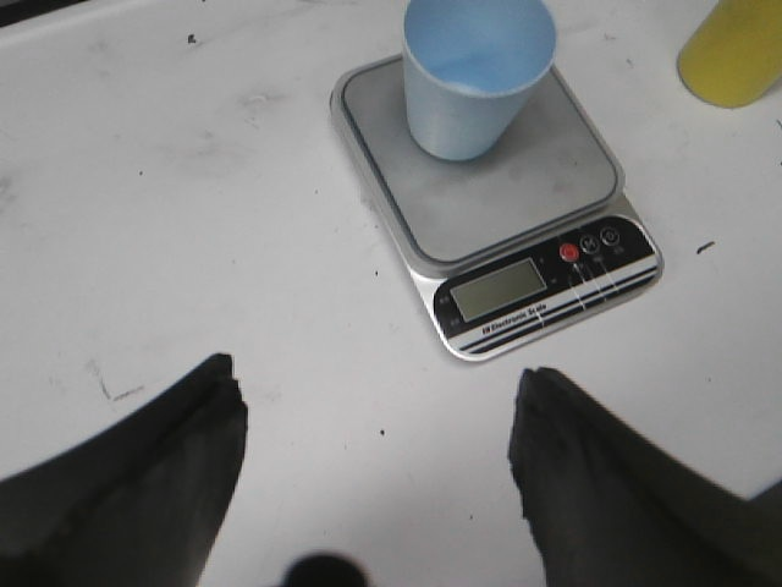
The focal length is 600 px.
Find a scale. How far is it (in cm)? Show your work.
Pixel: (522, 239)
Opposite edges: (392, 233), (596, 132)
Span in pixels = √((596 - 392)² + (233 - 132)²) = 228 px
Physical span ≈ 14.3 cm
Distance from the camera = focal length × physical span / span in pixels = 600 × 14.3 / 228 = 37.6 cm
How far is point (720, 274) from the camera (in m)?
0.384
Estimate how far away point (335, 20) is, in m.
0.435
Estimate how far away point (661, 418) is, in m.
0.349
